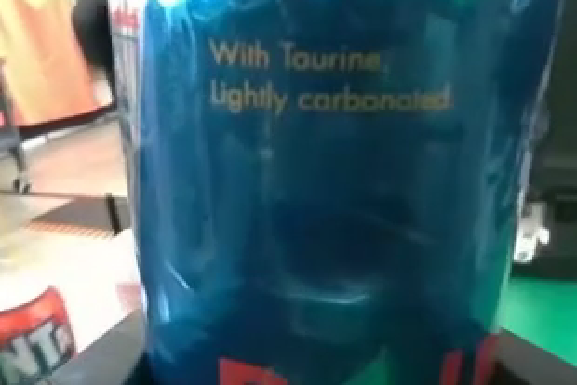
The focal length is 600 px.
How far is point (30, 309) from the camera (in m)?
0.370
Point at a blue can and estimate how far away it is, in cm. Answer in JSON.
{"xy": [334, 15], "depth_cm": 5.2}
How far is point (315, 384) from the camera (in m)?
0.065
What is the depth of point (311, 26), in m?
0.052
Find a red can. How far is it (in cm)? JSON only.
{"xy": [12, 311], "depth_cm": 36.5}
